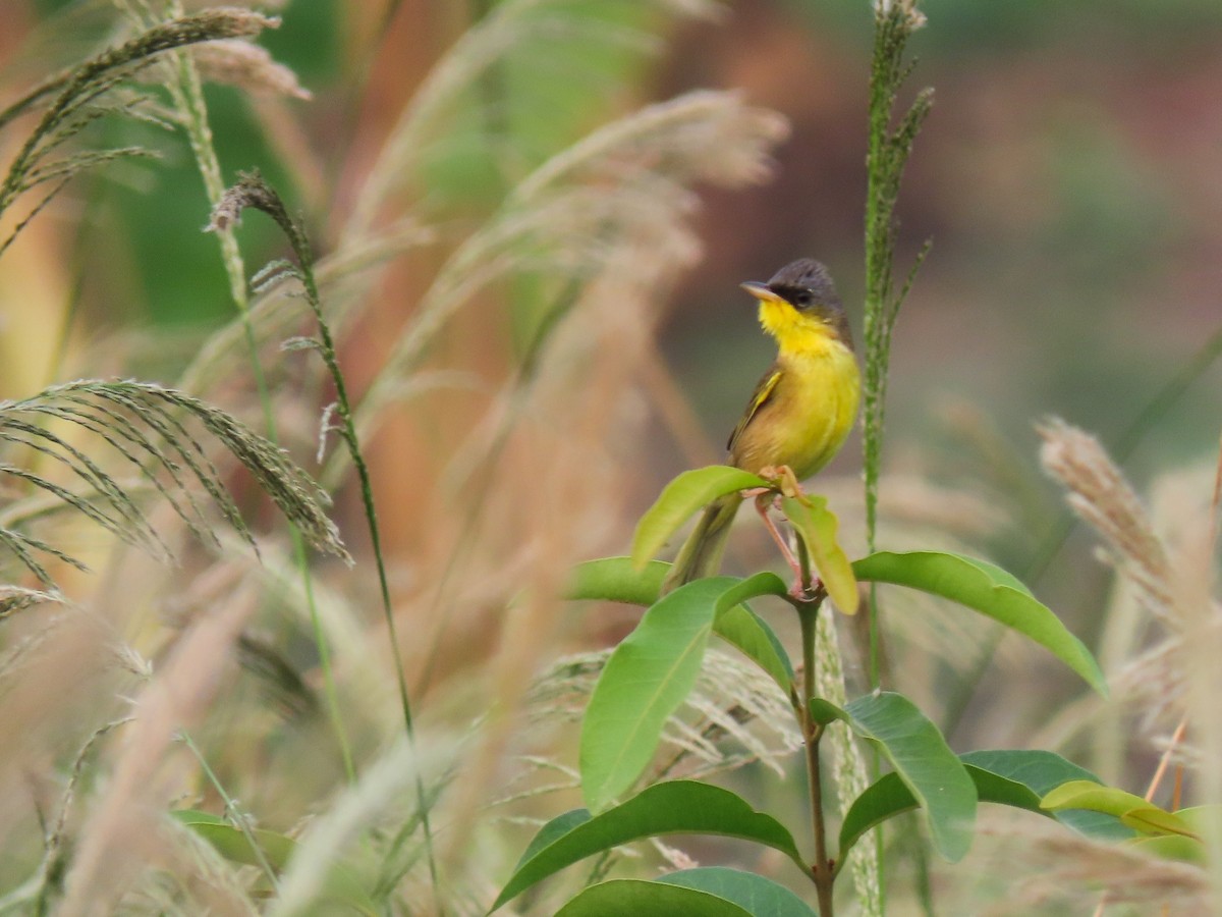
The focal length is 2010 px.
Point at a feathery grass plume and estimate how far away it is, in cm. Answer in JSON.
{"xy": [343, 411], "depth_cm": 59.1}
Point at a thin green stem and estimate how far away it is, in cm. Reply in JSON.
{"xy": [238, 292], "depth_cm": 70.0}
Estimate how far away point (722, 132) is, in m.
0.799
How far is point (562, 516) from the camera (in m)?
0.471
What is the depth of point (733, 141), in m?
0.798
